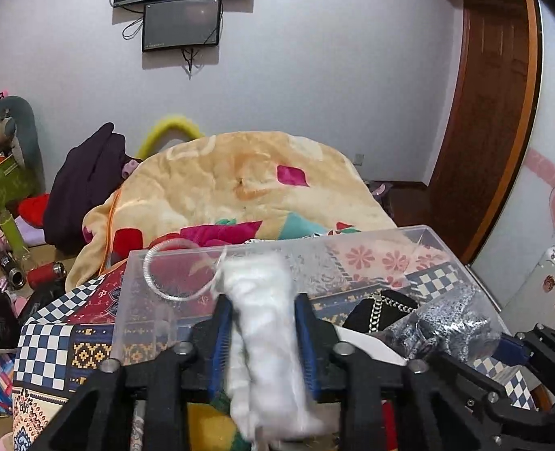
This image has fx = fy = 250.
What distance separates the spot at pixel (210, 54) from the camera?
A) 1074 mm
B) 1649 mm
A
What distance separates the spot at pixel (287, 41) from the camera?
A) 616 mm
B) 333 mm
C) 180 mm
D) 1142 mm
D
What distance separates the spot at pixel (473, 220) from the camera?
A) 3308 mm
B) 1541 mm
B
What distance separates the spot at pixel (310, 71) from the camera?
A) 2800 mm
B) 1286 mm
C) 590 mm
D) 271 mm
B
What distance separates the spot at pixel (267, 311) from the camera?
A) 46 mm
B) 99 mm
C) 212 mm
B
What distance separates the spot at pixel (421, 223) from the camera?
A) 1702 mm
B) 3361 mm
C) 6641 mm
A
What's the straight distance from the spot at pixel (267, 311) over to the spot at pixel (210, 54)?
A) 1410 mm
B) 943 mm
A
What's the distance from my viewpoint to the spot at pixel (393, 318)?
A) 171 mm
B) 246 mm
A
